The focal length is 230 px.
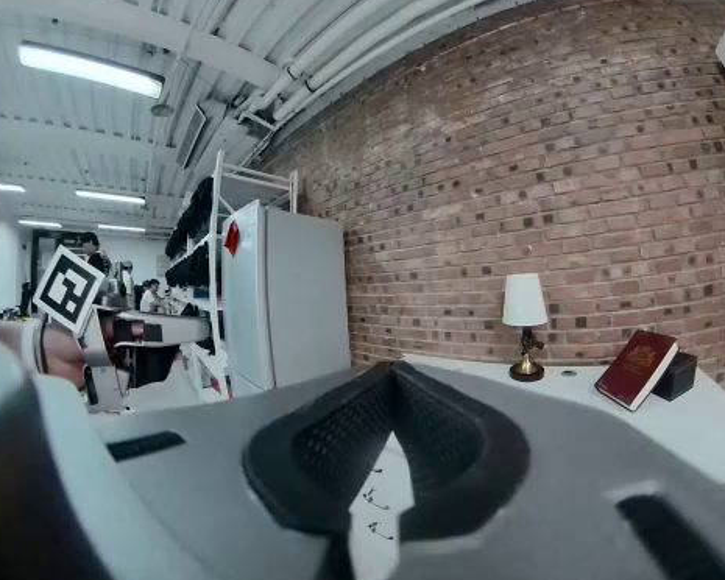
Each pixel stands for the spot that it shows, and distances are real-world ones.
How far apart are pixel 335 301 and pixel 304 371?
0.41m

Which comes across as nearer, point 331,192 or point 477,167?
point 477,167

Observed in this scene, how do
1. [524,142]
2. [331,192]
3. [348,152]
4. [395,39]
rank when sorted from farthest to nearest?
[331,192] > [348,152] > [395,39] > [524,142]

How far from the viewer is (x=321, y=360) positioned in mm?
1262

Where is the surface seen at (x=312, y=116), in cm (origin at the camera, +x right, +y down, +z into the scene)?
(-47.4, -147.3, 167.7)

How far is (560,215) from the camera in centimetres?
67.9

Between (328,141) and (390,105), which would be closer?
(390,105)

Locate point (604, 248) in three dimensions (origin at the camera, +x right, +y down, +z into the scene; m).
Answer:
(0.874, -0.112, 0.587)

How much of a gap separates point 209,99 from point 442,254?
247.9 cm

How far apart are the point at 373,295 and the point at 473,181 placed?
0.81m

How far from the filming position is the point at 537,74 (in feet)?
1.93

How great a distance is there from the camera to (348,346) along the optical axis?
1.41 m

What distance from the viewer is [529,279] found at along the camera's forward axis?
684 mm

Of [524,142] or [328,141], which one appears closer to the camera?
[524,142]

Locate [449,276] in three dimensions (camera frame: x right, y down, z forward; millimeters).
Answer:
(401, -54, 1031)

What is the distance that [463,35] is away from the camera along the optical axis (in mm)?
754

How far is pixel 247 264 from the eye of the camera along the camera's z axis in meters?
1.04

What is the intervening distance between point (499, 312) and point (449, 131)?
89.4cm

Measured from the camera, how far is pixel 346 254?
1.48 meters

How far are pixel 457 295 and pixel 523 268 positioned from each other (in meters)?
0.31

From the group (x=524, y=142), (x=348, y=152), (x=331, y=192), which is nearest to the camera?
(x=524, y=142)

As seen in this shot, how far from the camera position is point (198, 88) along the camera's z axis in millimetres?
1484

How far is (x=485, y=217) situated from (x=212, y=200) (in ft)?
5.13
